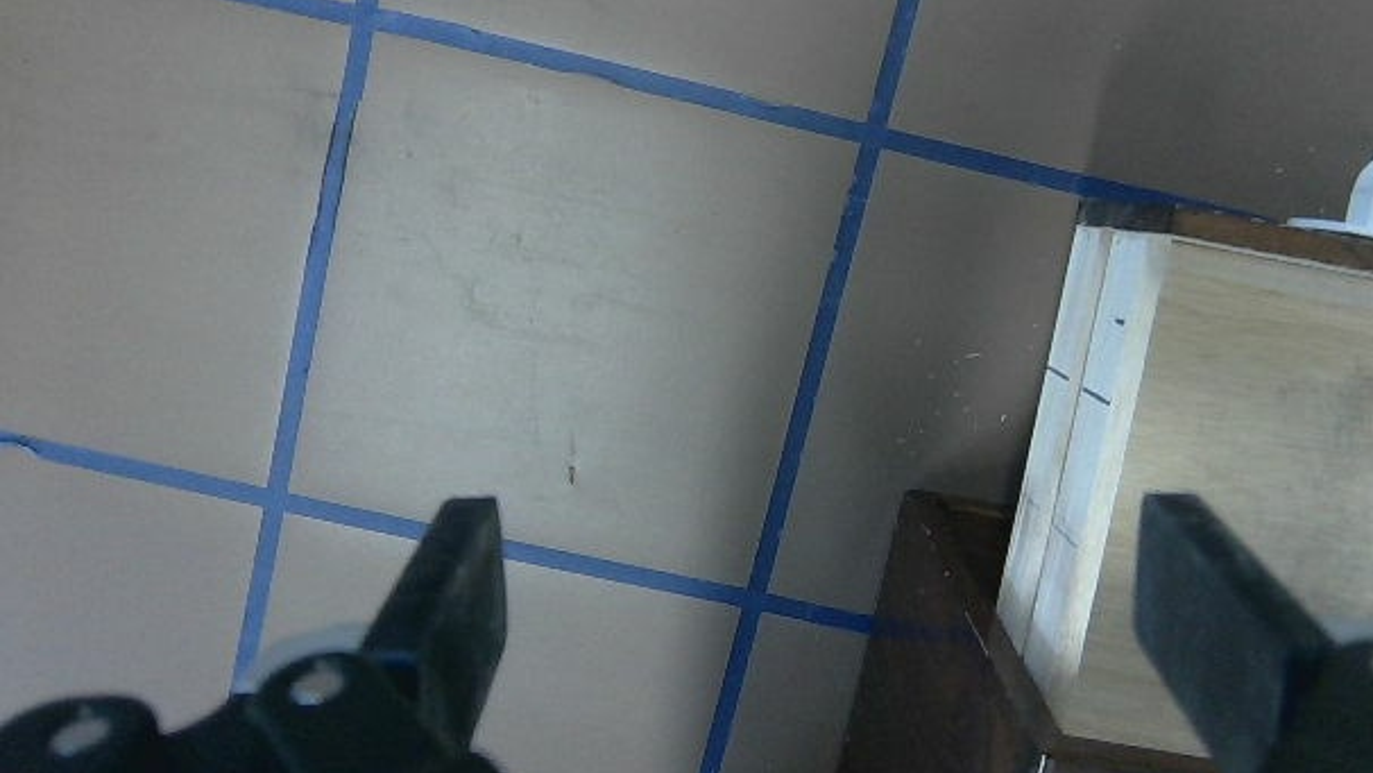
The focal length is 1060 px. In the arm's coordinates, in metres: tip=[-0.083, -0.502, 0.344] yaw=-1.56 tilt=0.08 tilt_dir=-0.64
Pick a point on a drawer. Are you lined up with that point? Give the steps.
Drawer: pixel (1269, 456)
Going straight down, the gripper lands at: (748, 230)
Offset right in the picture ≈ 0.189 m
Offset up in the picture ≈ -0.074 m
Picture right, in the arm's axes = (cos(yaw), sin(yaw)) = (cos(-1.56), sin(-1.56)) = (0.011, -1.000)
Picture up, in the arm's axes = (-sin(yaw), cos(yaw)) = (1.000, 0.011)
Move = offset right × picture right + offset up × picture up = 0.189 × (0.011, -1.000) + (-0.074) × (1.000, 0.011) = (-0.072, -0.190) m
Goal = tip + move = (-0.083, -0.502) + (-0.072, -0.190) = (-0.155, -0.692) m
Distance to move = √((-0.072)² + (-0.190)²) = 0.203 m
Lined up (within 0.02 m)? 0.203 ≥ 0.02, so no
